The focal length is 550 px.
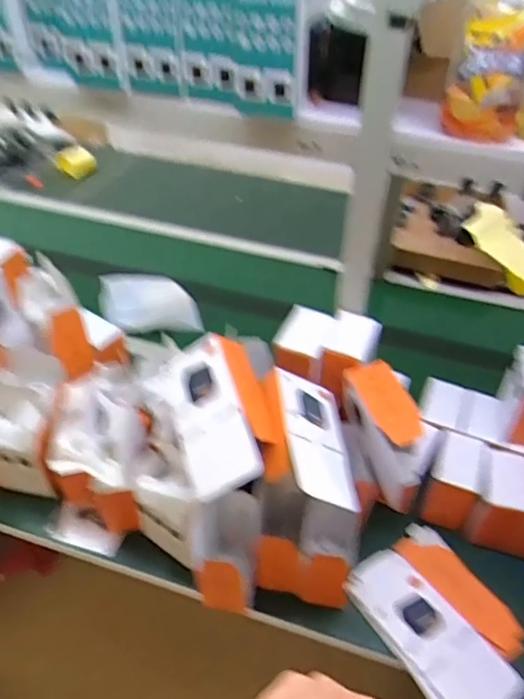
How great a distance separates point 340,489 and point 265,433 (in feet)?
0.373

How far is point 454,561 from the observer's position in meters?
0.773

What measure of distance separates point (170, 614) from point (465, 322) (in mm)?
1015

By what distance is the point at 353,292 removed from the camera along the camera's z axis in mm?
836

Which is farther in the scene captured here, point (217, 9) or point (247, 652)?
point (247, 652)

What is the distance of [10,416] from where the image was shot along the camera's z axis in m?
0.825

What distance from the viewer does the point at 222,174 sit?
1444 mm

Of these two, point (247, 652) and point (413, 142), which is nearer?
point (413, 142)

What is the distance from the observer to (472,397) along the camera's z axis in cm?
86.8

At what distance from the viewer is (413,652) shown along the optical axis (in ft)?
2.242

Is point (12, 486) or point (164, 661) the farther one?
point (164, 661)

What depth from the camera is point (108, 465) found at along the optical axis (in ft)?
2.464

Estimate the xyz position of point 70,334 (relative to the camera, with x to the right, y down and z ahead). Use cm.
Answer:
(-27.7, -2.2, 81.3)

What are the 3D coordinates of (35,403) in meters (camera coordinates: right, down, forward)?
(-0.322, 0.077, 0.803)

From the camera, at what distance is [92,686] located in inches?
53.96

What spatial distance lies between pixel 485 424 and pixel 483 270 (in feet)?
1.538

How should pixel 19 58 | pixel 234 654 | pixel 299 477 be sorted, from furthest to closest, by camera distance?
pixel 234 654 > pixel 19 58 > pixel 299 477

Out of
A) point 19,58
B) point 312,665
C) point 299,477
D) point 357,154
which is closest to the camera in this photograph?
point 299,477

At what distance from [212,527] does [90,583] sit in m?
0.906

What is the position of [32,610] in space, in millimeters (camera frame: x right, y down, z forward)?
(-575, 656, 1408)

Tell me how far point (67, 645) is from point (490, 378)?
1.208 metres

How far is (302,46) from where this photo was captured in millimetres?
681

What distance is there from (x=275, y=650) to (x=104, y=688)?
0.447m
